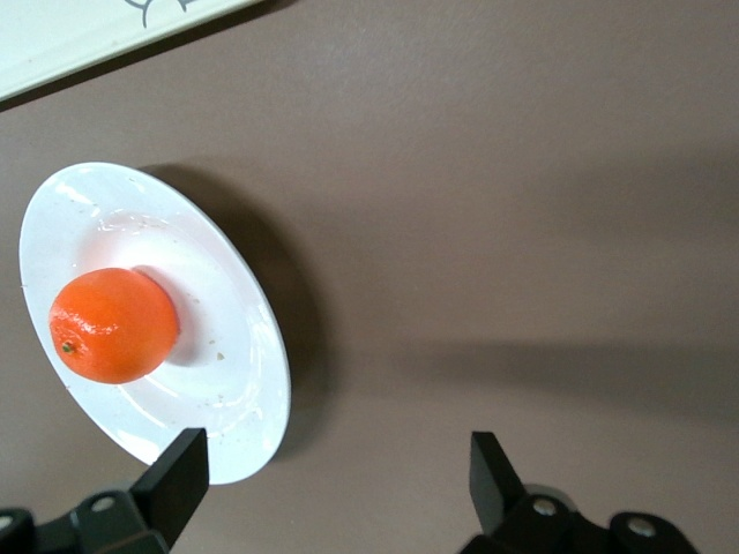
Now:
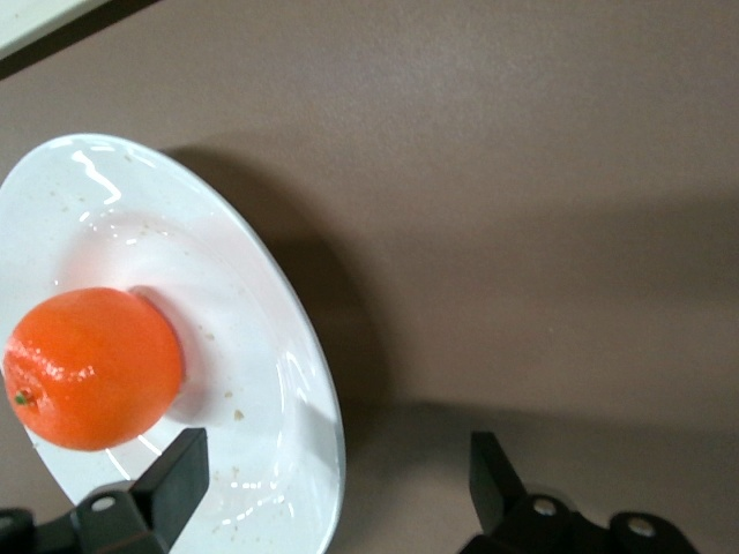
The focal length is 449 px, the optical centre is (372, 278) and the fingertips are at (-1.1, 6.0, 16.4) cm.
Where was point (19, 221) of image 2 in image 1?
[47, 220]
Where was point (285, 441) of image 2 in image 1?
[254, 371]
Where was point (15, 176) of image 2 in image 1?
[42, 190]
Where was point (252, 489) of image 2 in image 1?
[233, 406]
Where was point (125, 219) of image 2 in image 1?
[127, 217]
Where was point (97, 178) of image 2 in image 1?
[104, 190]
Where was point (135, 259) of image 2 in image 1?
[137, 245]
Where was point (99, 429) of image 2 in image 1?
[123, 367]
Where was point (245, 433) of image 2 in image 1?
[226, 368]
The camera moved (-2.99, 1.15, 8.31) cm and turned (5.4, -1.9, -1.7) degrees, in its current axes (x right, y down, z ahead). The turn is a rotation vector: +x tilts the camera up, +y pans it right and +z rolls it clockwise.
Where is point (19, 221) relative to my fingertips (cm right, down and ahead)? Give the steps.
In image 1: (47, 220)
Lens distortion: small
With the camera's turn undone = (47, 220) rotated by (-5.4, 1.9, 1.7) degrees = (73, 254)
Disparity in x = 73 − 19 = 54 px
Pixels from centre = 73 − 372 = -299 px
Depth = (focal length × move right − pixels from centre × move ahead) ÷ disparity = (449 × (-2.99) − (-299) × 8.31) ÷ 54 = (-1342.51 − (-2484.69)) ÷ 54 = 1142.18 ÷ 54 = 21.2 cm
Right of the camera ≈ -17.0 cm
Down from the camera ≈ -2.8 cm
From the fingertips = (right, down, depth) − fingertips = (-17.0, -2.8, 21.2) − (-1.1, 6.0, 16.4) = (-15.9, -8.8, 4.8) cm
If I closed now, would that point be between the fingertips? no
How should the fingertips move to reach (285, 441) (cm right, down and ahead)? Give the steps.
In image 1: (254, 371)
Lens distortion: small
With the camera's turn undone = (254, 371) rotated by (-5.4, 1.9, 1.7) degrees = (264, 412)
Disparity in y = 412 − 441 = -29 px
Pixels from centre = 412 − 278 = 134 px
Depth = (focal length × move down − pixels from centre × move ahead) ÷ disparity = (449 × 1.15 − 134 × 8.31) ÷ (-29) = (516.35 − 1113.54) ÷ (-29) = -597.19 ÷ (-29) = 20.6 cm
Right of the camera = (x − centre x) × depth ÷ focal length = (285 − 372) × 20.6 ÷ 449 = -4.0 cm
Down from the camera = (y − centre y) × depth ÷ focal length = (441 − 278) × 20.6 ÷ 449 = 7.5 cm
From the fingertips = (right, down, depth) − fingertips = (-4.0, 7.5, 20.6) − (-1.1, 6.0, 16.4) = (-2.9, 1.5, 4.2) cm
If I closed now, would that point be between the fingertips? no
